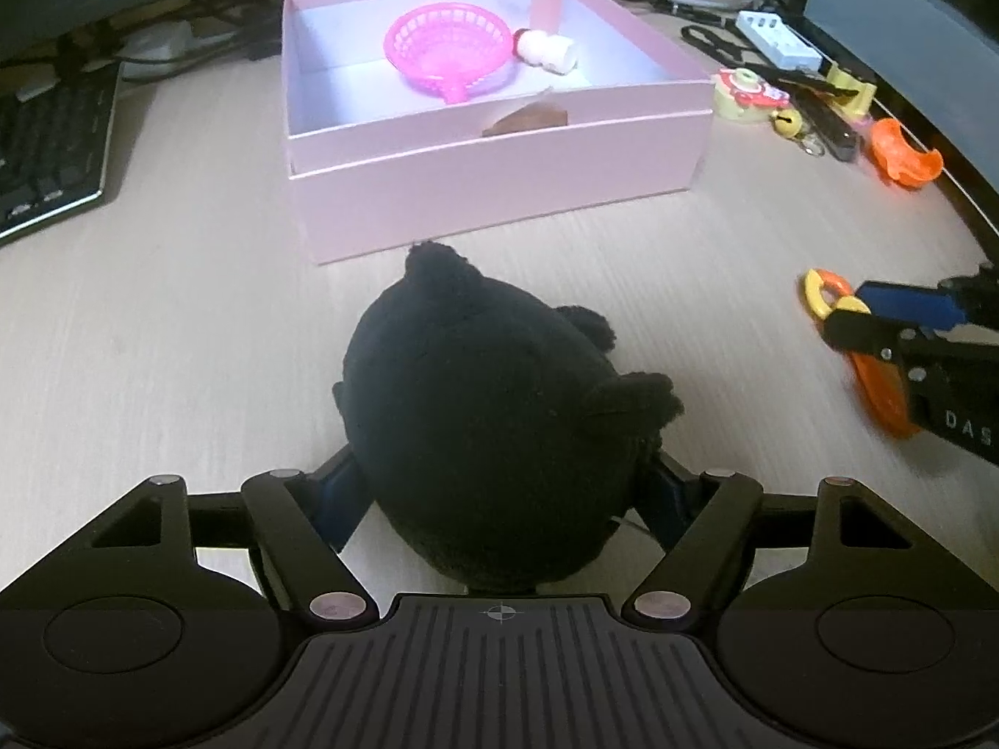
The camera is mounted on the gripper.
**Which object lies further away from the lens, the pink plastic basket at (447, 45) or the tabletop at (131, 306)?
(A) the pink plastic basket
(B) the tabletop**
A

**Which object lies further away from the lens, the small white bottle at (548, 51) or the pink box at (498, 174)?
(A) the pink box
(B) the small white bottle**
B

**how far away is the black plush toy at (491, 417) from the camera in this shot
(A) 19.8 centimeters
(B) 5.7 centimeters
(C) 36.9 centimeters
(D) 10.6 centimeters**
D

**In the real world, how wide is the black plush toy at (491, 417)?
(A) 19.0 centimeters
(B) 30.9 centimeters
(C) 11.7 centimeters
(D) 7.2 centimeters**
D

